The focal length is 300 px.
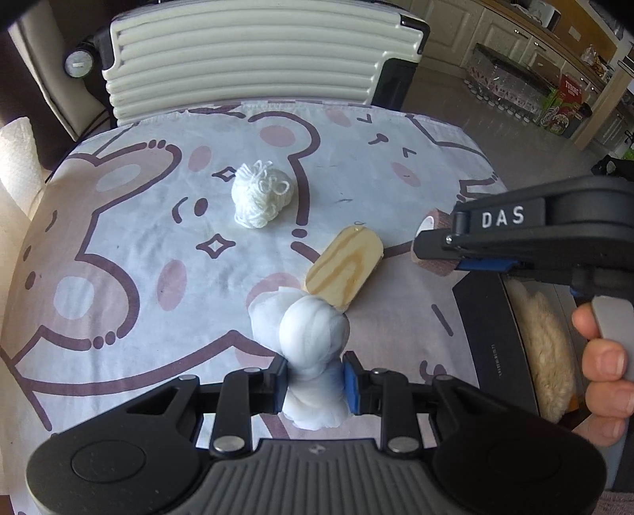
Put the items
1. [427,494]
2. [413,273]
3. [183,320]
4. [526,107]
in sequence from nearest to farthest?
[427,494]
[183,320]
[413,273]
[526,107]

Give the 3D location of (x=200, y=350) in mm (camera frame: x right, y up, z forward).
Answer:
(-94, -51, 225)

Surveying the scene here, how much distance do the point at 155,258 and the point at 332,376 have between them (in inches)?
8.37

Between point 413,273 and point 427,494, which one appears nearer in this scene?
point 427,494

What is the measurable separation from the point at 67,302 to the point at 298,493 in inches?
12.10

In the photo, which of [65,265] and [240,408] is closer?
[240,408]

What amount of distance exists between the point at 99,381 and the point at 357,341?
23.3cm

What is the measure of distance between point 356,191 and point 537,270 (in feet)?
0.720

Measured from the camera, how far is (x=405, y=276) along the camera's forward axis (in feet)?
0.919

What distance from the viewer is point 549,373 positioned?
17.9 cm

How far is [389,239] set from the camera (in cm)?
29.8

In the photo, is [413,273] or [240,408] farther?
[413,273]

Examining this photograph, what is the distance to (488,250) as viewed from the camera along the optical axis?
104 millimetres

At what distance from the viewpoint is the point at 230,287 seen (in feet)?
0.828

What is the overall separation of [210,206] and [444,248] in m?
0.236

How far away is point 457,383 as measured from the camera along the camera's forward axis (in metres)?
0.089

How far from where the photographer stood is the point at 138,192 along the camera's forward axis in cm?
28.8

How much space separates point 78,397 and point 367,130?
1.569 ft

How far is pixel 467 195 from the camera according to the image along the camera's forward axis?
14.02 inches

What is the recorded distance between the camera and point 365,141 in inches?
14.62

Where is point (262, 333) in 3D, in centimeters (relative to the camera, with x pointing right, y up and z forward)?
(-2.6, -2.2, 13.9)

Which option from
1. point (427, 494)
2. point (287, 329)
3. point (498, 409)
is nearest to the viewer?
point (427, 494)

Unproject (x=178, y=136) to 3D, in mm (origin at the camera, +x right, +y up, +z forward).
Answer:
(-185, 205, 330)
